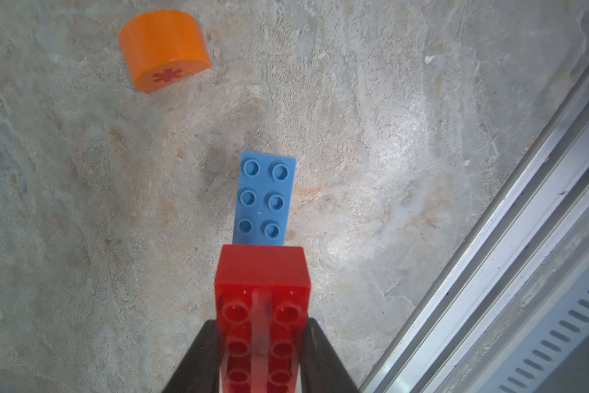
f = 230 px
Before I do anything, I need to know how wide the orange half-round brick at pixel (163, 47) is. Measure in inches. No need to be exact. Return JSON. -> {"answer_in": 2}
